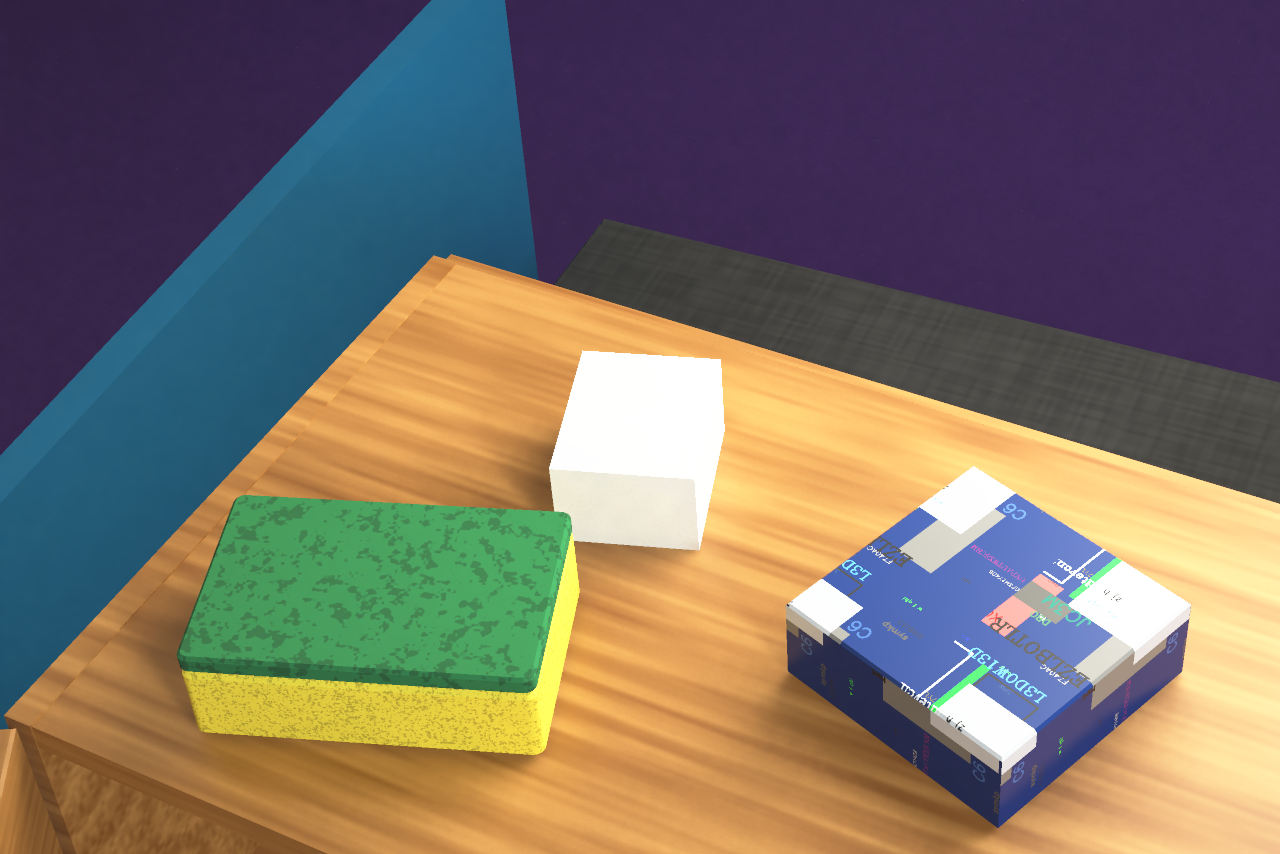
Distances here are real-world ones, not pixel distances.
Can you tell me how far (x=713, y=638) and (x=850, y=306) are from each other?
766 mm

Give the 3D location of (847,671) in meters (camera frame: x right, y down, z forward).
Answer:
(0.055, 0.065, 0.625)

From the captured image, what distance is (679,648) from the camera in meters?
0.661

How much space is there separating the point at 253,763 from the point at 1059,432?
30.04 inches

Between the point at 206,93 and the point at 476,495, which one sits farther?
the point at 206,93

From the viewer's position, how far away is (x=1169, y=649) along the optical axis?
62.8 cm

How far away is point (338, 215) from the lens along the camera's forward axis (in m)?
1.305

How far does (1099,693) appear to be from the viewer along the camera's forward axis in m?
0.610

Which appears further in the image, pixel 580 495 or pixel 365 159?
pixel 365 159

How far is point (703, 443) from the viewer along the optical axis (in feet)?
2.237

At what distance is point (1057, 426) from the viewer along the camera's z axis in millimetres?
1321

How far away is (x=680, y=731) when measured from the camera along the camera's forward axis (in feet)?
2.095

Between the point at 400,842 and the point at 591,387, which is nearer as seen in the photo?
the point at 400,842

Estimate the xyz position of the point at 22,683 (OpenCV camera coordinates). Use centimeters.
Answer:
(-29.9, 12.4, 114.0)

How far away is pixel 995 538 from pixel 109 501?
0.636m

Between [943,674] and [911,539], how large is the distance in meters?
0.050

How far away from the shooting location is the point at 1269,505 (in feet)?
2.254
